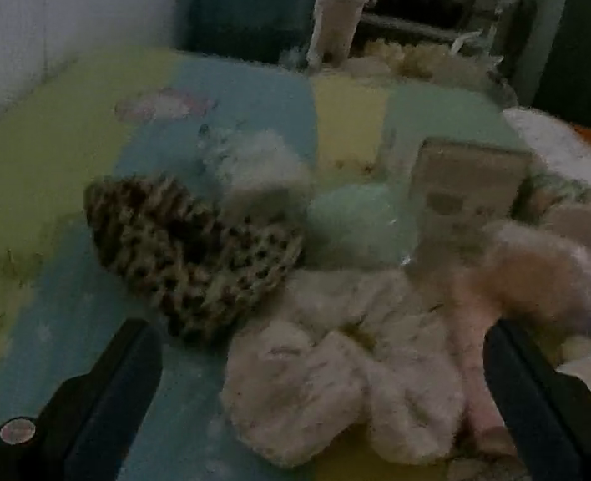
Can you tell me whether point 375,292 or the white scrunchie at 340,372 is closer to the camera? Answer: The white scrunchie at 340,372, I think.
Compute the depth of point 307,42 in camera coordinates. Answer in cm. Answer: 103.2 centimetres.
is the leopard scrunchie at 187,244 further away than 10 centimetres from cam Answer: yep
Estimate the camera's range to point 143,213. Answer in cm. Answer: The camera is 22.5 centimetres from point 143,213.
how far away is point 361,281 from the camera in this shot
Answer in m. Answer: About 0.231 metres.
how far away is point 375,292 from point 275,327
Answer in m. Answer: Best guess: 0.053 metres.
